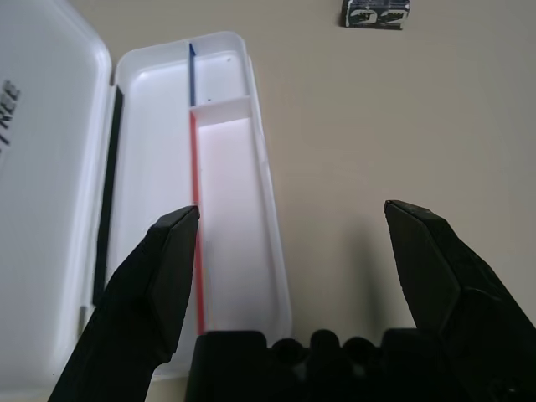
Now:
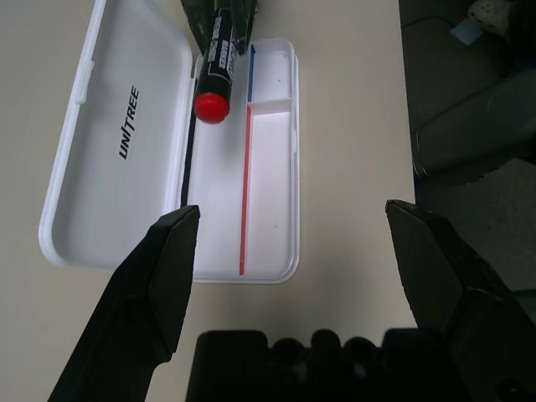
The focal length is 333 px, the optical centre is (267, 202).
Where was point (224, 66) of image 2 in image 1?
moved
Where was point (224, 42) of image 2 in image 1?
moved
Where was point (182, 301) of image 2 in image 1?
on the gripper
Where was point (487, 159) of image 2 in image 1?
out of view
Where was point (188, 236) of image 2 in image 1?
on the gripper
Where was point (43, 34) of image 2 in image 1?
out of view
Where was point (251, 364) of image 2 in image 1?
on the gripper
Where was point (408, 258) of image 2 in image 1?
on the gripper
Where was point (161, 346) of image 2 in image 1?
on the gripper
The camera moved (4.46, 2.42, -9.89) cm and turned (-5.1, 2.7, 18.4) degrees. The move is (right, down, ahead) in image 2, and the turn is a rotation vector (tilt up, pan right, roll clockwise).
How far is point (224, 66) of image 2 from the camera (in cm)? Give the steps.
Same point in image 1: it moved, so can't triangulate
Estimated depth ≈ 18.7 cm
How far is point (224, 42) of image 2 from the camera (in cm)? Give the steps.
Same point in image 1: it moved, so can't triangulate
Estimated depth ≈ 19.4 cm
